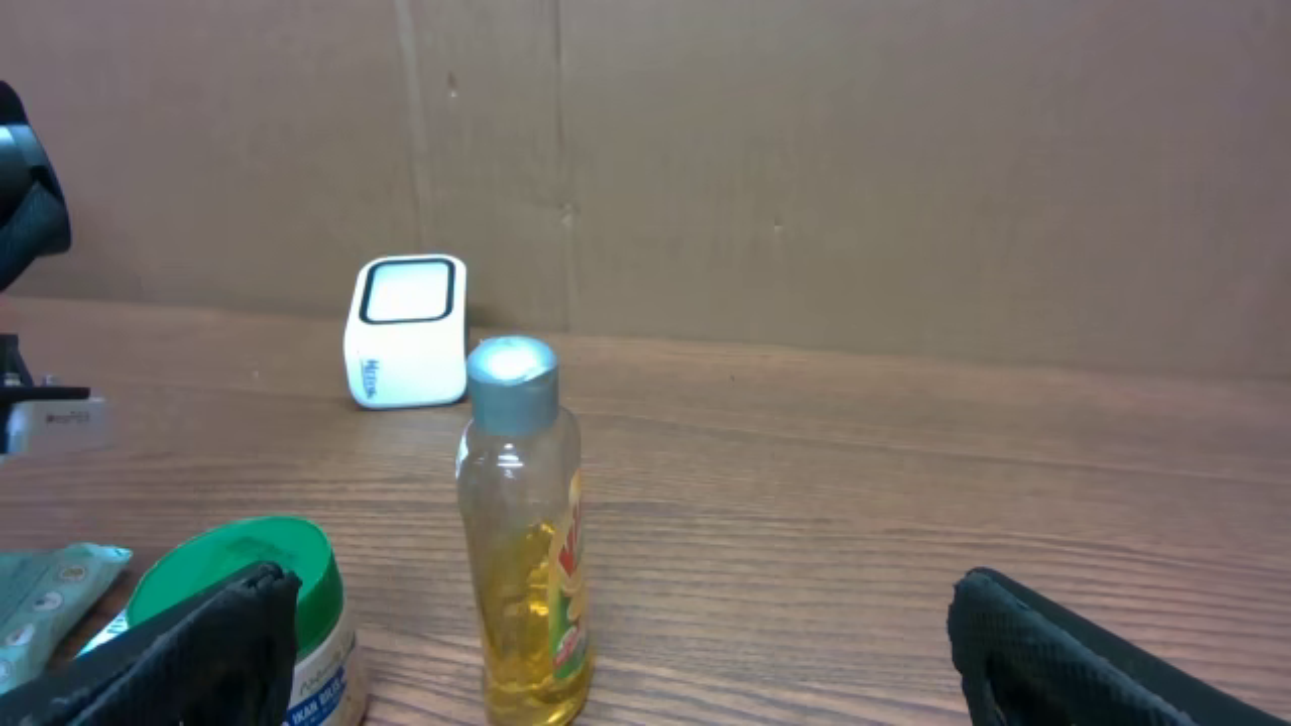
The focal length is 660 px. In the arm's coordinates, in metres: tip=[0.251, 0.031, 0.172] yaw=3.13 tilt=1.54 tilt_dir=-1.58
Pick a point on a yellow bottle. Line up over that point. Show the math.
Yellow bottle: at (517, 452)
Where the gripper would land: below the image
Error right in the image ~ -0.042 m
Error up in the image ~ 0.119 m
Image right, in the arm's axes = (cos(yaw), sin(yaw)) = (cos(3.13), sin(3.13)) = (-1.000, 0.012)
Image up, in the arm's axes = (-sin(yaw), cos(yaw)) = (-0.012, -1.000)
Move = error right * image right + error up * image up = -0.042 * (-1.000, 0.012) + 0.119 * (-0.012, -1.000) = (0.041, -0.120) m
New position = tip + move = (0.251, 0.031) + (0.041, -0.120) = (0.292, -0.089) m
Distance to move = sqrt(0.041**2 + (-0.120)**2) = 0.127 m
Already lined up (within 0.02 m)? 0.127 >= 0.02, so no
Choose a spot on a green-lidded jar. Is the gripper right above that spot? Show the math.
Green-lidded jar: at (285, 541)
Where the gripper would land: below the image
Error right in the image ~ -0.138 m
Error up in the image ~ 0.124 m
Image right, in the arm's axes = (cos(yaw), sin(yaw)) = (cos(3.13), sin(3.13)) = (-1.000, 0.012)
Image up, in the arm's axes = (-sin(yaw), cos(yaw)) = (-0.012, -1.000)
Move = error right * image right + error up * image up = -0.138 * (-1.000, 0.012) + 0.124 * (-0.012, -1.000) = (0.137, -0.126) m
New position = tip + move = (0.251, 0.031) + (0.137, -0.126) = (0.388, -0.095) m
Distance to move = sqrt(0.137**2 + (-0.126)**2) = 0.186 m
Lined up (within 0.02 m)? 0.186 >= 0.02, so no
